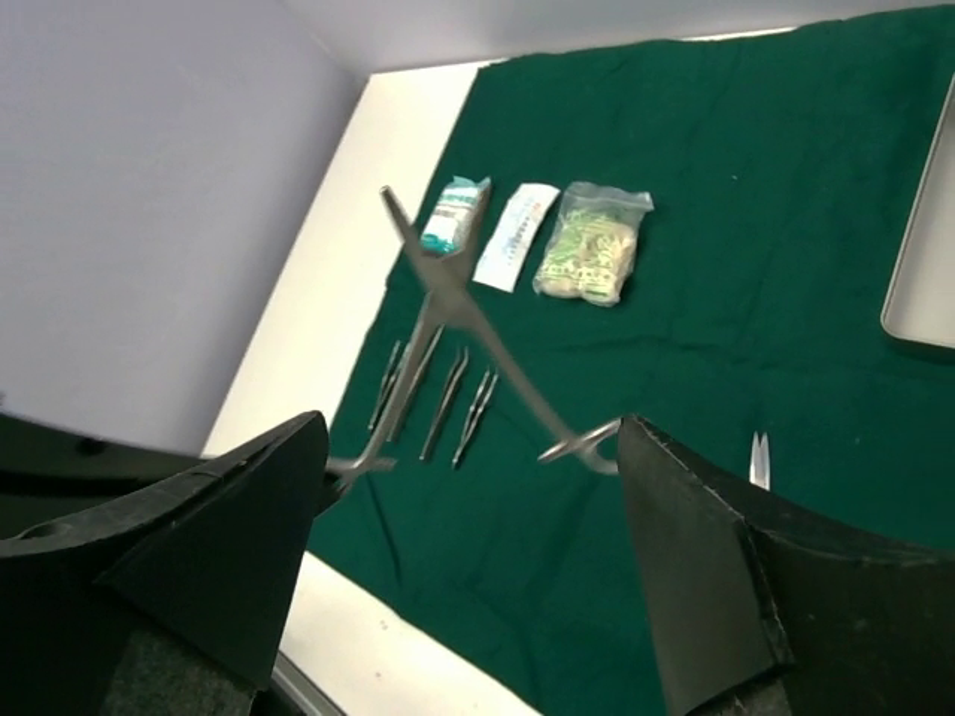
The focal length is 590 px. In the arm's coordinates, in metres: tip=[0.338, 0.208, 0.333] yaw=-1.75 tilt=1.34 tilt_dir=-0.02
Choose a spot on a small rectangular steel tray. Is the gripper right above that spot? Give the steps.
Small rectangular steel tray: at (919, 299)
Spot straight below the gripper: (744, 541)
Error right in the image ≈ 0.133 m
Error up in the image ≈ 0.145 m
Image right, in the arm's axes = (cos(yaw), sin(yaw)) = (cos(-1.75), sin(-1.75)) = (-0.178, -0.984)
Image up, in the arm's axes = (-sin(yaw), cos(yaw)) = (0.984, -0.178)
Move = error right × image right + error up × image up = 0.133 × (-0.178, -0.984) + 0.145 × (0.984, -0.178) = (0.119, -0.157) m
New position = tip + move = (0.338, 0.208) + (0.119, -0.157) = (0.457, 0.051) m
Length of the move = √(0.119² + (-0.157)²) = 0.197 m
Lined up (within 0.02 m)? 0.197 ≥ 0.02, so no
